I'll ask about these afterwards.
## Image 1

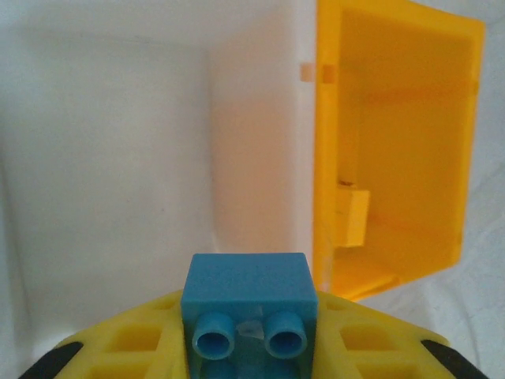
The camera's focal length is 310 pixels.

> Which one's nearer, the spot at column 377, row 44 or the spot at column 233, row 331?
The spot at column 233, row 331.
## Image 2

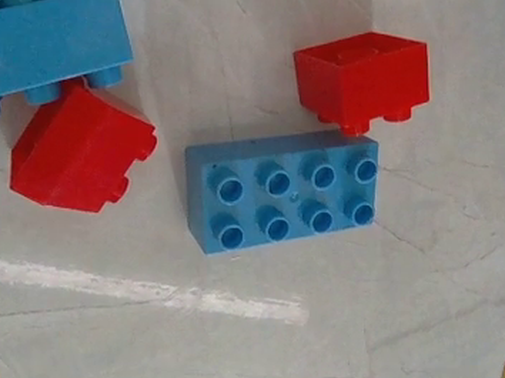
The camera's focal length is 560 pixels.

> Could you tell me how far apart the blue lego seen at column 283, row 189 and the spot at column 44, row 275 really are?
Roughly 84 mm.
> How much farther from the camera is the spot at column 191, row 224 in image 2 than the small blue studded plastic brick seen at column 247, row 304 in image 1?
122 mm.
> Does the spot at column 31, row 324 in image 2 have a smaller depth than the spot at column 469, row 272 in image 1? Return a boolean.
True
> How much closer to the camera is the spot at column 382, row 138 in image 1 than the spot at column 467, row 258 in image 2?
43 mm.
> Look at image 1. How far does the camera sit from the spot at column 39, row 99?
Roughly 138 mm.
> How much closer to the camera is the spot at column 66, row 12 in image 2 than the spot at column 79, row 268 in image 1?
27 mm.
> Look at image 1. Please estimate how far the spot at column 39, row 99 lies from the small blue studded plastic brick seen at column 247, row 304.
Roughly 133 mm.
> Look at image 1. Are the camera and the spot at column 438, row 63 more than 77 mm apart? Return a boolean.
True
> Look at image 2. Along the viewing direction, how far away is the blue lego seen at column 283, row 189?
Roughly 180 mm.
